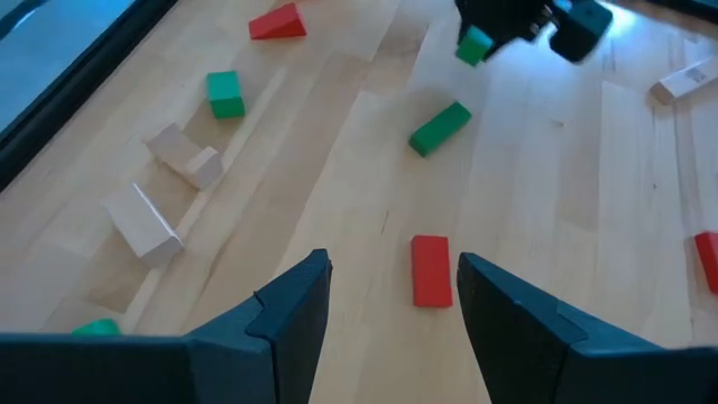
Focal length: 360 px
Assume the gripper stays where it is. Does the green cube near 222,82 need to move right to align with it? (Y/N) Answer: Y.
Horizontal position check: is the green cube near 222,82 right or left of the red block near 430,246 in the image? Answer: Left.
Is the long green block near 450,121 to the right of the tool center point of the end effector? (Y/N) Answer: Y.
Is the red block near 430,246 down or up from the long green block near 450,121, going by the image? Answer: Down.
